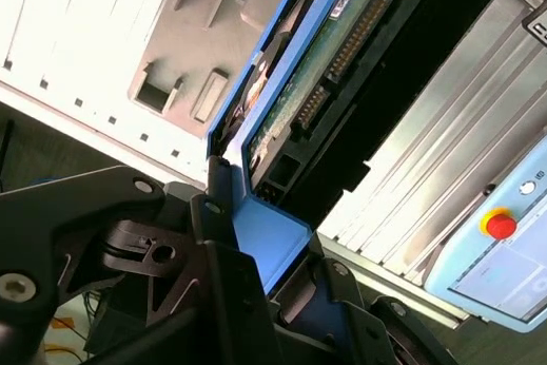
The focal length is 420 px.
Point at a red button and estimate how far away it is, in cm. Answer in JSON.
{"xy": [501, 225], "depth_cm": 47.4}
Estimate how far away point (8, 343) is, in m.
0.07
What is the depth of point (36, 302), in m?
0.07
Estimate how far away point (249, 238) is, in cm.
13.9
